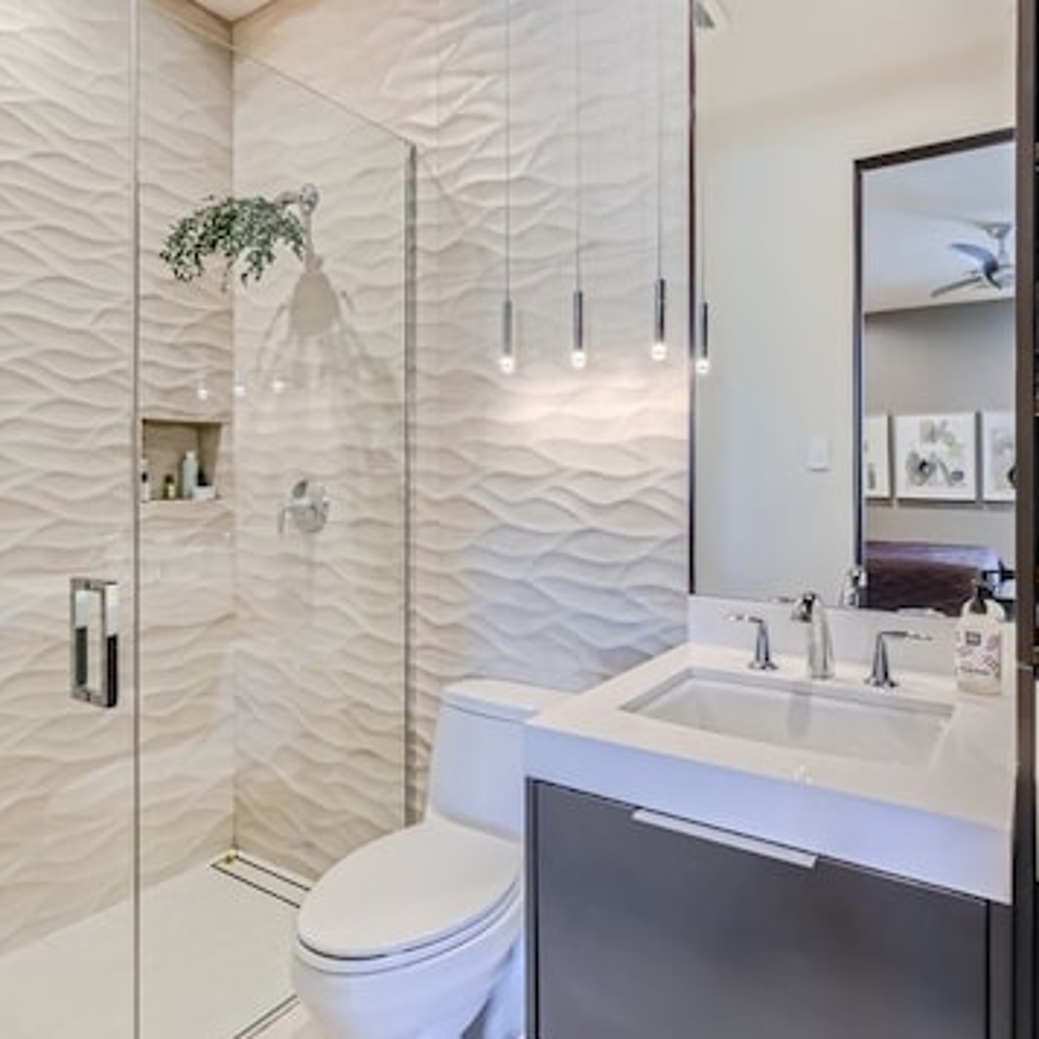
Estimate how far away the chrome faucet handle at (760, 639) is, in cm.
152.1
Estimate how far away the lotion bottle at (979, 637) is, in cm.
133.1
